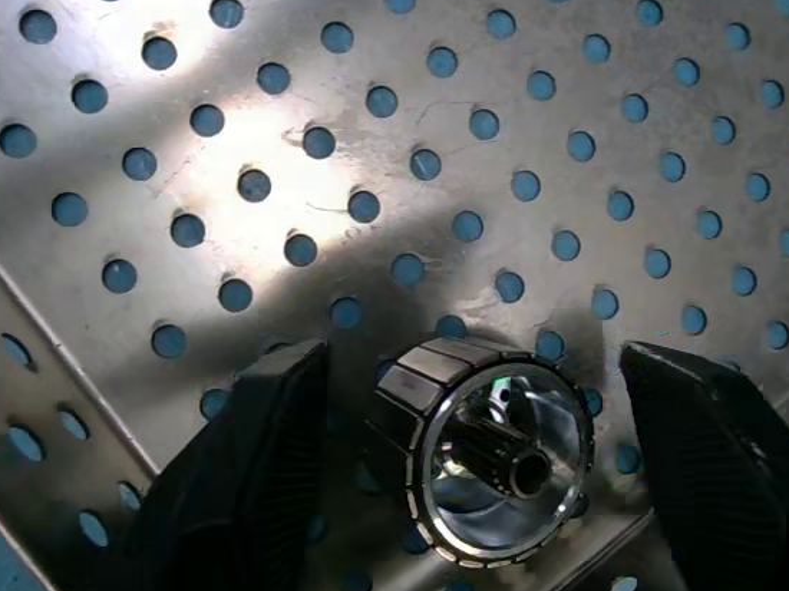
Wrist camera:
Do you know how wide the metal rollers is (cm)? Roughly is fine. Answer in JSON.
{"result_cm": 3}

